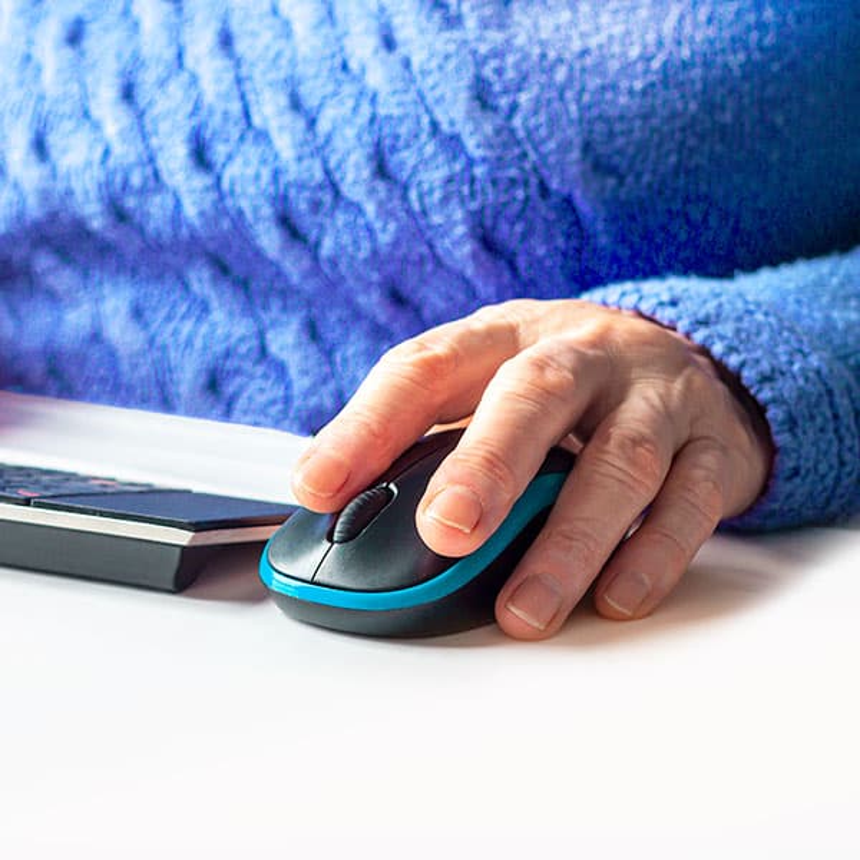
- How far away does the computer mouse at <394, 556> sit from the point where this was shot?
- 49.8 cm.
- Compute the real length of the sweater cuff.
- 9.4 cm.
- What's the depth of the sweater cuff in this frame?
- 60.1 cm.
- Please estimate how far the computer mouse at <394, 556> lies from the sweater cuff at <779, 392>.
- 16.6 cm.
